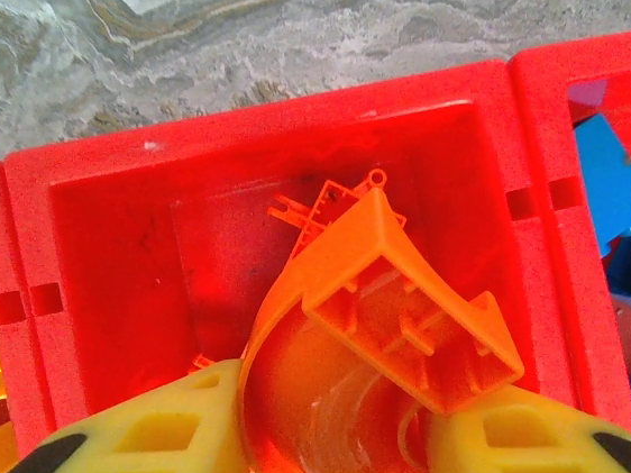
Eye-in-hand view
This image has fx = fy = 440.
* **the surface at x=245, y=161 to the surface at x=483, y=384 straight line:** 8cm
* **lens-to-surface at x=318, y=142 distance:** 11cm
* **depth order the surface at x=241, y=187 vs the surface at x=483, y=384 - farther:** The surface at x=241, y=187
